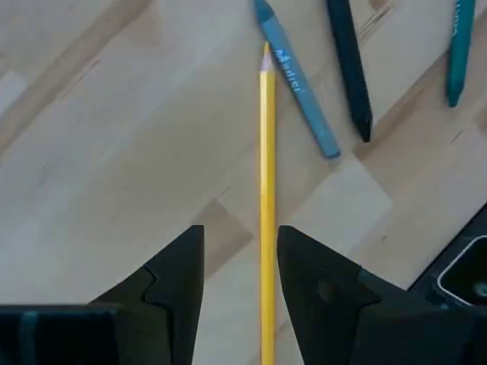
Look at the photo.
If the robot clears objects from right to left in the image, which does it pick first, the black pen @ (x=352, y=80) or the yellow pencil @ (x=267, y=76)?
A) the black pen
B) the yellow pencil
A)
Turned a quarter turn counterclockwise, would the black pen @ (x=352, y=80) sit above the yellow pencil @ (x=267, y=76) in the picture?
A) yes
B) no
A)
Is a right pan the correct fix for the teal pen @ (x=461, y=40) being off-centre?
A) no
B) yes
B)
